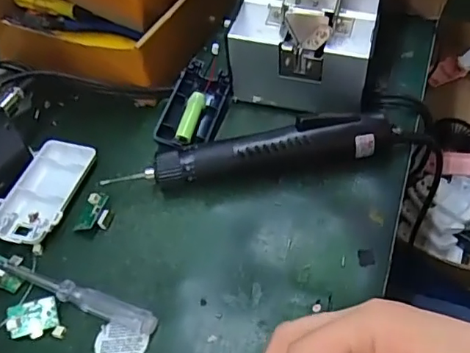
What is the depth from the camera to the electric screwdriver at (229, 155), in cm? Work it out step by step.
Edge pixels: (101, 182), (394, 138)
Physical size parallel to the image plane ≈ 24.6 cm
Size in the image = √((394 − 101)² + (182 − 138)²) = 296 px
Focal length ≈ 520 px
Distance from the camera = focal length × physical size ÷ size in the image = 520 × 24.6 ÷ 296 = 43.2 cm
